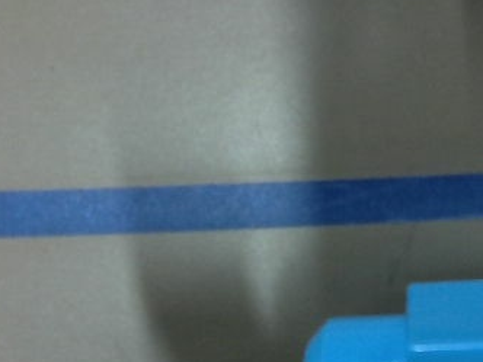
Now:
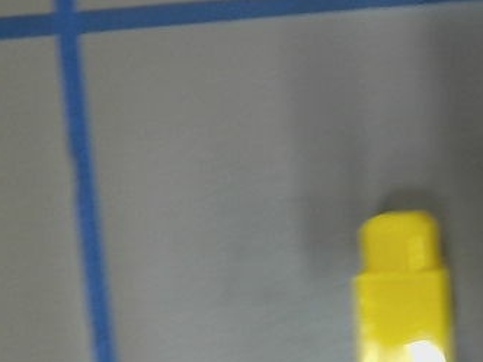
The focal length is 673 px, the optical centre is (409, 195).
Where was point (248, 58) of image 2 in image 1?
out of view
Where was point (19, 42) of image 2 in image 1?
out of view
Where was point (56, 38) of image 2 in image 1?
out of view
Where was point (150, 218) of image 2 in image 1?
out of view
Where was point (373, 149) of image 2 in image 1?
out of view
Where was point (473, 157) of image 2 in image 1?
out of view
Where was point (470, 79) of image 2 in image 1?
out of view
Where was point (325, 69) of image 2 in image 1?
out of view
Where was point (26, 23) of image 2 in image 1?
out of view
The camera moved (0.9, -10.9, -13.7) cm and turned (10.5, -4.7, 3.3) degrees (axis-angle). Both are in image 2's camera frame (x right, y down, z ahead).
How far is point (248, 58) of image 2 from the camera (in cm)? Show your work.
Match in image 1: out of view, so can't triangulate
Estimated depth ≈ 29.0 cm
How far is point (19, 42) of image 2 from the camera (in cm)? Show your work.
Match in image 1: out of view, so can't triangulate
Estimated depth ≈ 29.2 cm
